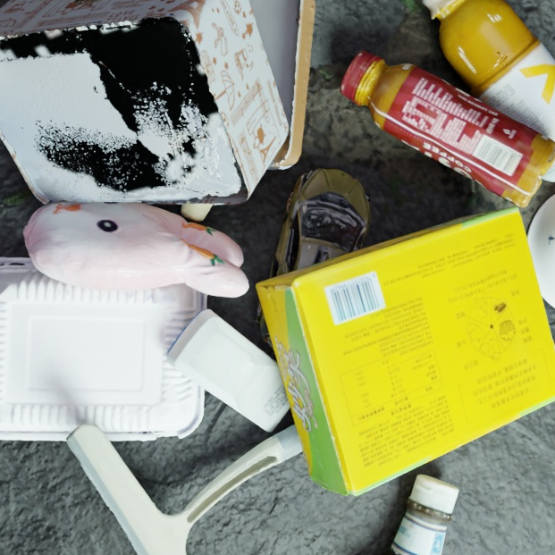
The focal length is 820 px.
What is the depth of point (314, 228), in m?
0.63
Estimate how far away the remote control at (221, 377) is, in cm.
61.4
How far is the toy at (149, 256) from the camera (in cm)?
59.1
